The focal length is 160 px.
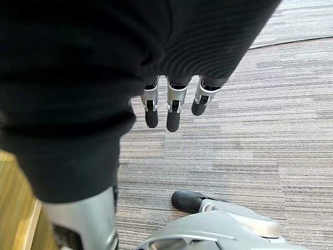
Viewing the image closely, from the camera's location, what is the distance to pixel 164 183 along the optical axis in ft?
1.811

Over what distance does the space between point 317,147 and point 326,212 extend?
187 millimetres

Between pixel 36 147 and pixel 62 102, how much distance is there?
0.016m

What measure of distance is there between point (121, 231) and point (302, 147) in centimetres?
65.0

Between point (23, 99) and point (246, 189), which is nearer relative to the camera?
point (23, 99)

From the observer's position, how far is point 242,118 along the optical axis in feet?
1.859

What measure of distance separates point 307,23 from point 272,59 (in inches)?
9.59

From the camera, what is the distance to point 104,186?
62 millimetres

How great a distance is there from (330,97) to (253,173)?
1.221ft

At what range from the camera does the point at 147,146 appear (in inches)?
24.28

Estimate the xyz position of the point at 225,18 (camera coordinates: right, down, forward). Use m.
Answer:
(0.020, -0.035, 0.049)

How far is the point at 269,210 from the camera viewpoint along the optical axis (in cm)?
45.5

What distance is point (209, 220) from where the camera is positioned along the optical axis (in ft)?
0.493

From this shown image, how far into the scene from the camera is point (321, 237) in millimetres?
402

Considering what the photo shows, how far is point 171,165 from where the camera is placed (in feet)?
1.863

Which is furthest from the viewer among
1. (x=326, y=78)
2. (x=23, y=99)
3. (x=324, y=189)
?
(x=326, y=78)

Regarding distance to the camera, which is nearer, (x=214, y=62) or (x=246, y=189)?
(x=214, y=62)

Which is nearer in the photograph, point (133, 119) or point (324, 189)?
point (133, 119)

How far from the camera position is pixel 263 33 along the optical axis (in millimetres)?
671

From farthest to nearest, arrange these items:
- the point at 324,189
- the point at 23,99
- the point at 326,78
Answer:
1. the point at 326,78
2. the point at 324,189
3. the point at 23,99

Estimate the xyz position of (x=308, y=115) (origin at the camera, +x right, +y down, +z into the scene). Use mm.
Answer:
(485, -50, 514)

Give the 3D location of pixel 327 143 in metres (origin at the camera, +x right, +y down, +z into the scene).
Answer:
(0.510, 0.040, 0.473)

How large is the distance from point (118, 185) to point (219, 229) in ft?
1.701
